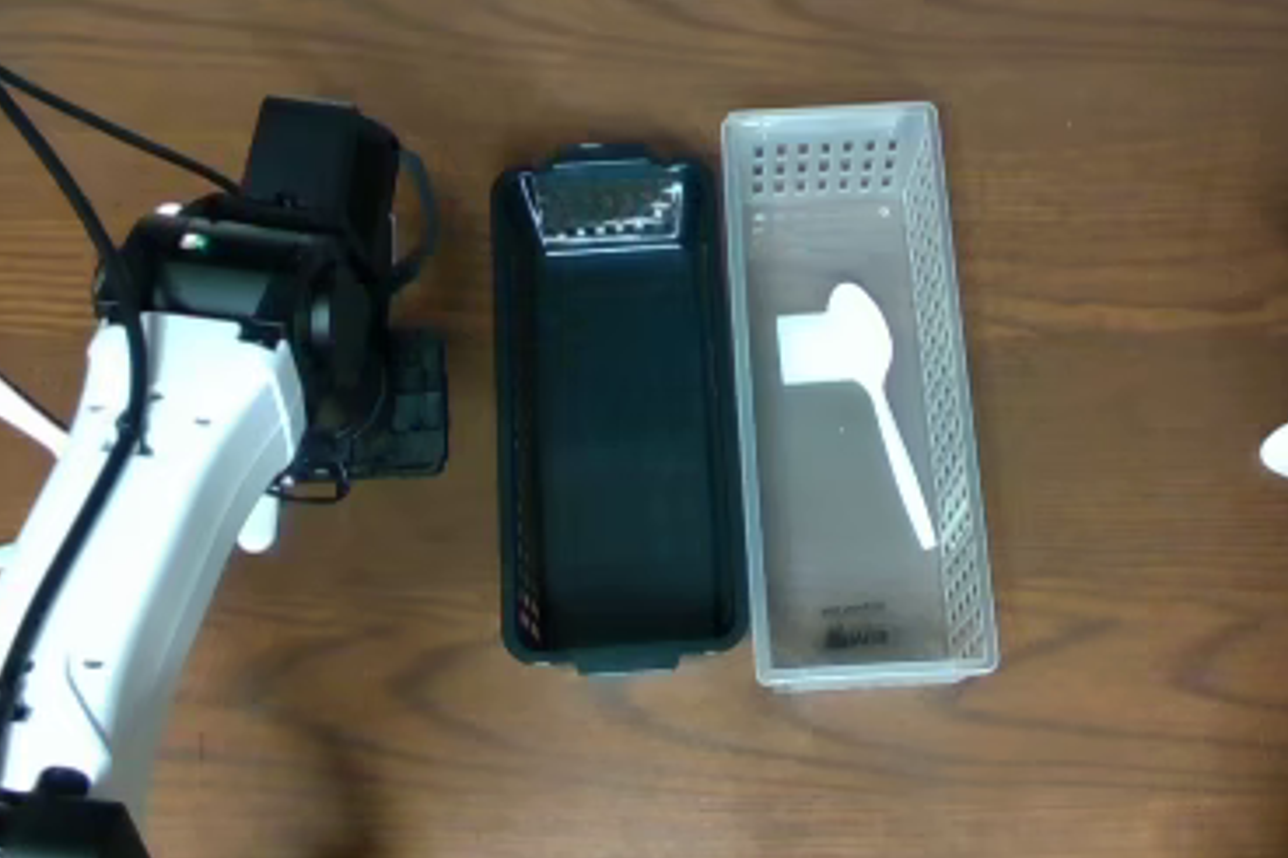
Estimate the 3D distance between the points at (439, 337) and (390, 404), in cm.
4.2
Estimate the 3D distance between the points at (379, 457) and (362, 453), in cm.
0.8
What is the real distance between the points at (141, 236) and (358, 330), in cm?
8.5
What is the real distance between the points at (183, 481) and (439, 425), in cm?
24.1
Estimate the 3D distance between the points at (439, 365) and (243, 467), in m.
0.214
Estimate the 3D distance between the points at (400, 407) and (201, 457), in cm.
23.2
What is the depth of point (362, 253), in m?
0.648
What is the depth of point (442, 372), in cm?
73.7
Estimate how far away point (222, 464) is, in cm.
51.5
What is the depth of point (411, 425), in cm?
73.2
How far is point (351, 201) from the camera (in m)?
0.645
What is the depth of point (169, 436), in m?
0.504
